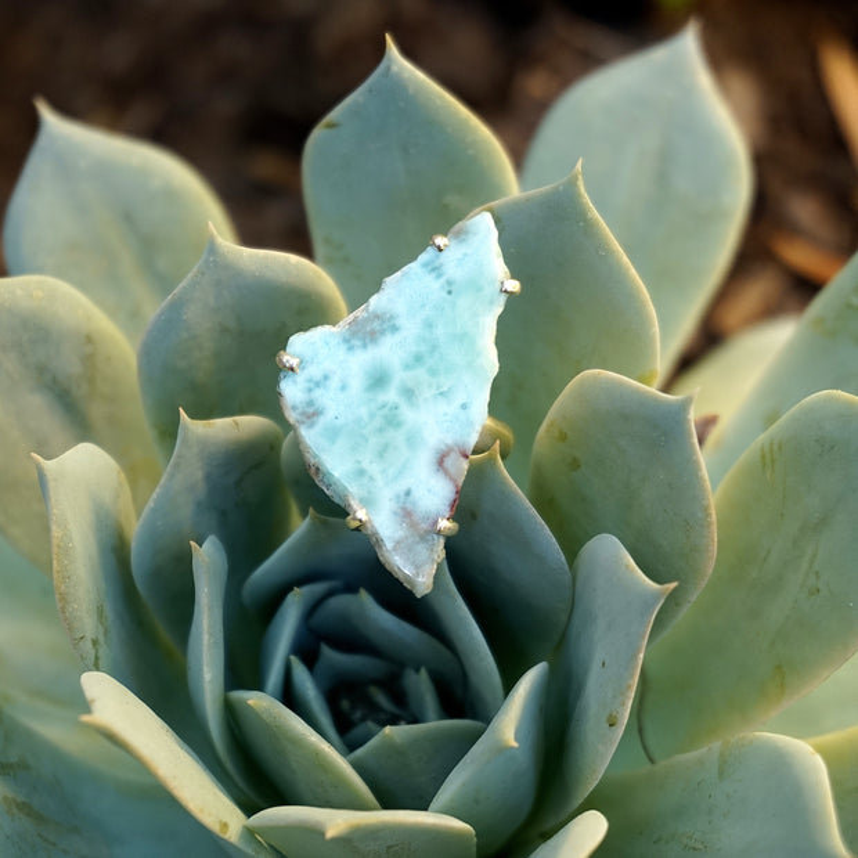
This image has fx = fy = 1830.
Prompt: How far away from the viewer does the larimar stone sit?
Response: 18.6 centimeters.

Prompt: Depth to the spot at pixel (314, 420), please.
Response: 18.6 centimeters.

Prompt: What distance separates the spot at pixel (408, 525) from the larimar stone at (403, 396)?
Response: 1.4 centimeters.

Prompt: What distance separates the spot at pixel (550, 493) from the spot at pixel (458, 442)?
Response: 2.3 centimeters.

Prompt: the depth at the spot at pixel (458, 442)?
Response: 18.2 centimeters.

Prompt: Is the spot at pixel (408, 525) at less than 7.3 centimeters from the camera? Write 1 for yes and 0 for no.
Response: 0

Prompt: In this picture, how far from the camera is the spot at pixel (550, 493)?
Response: 20.2 centimeters.

